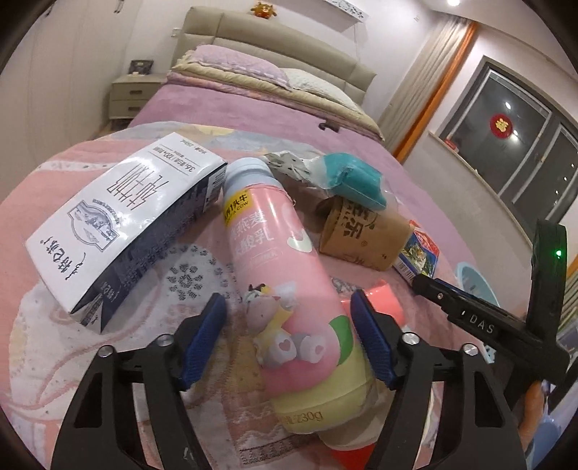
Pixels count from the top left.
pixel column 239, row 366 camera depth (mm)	104
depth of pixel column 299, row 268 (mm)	102
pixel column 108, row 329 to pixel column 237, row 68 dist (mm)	1488
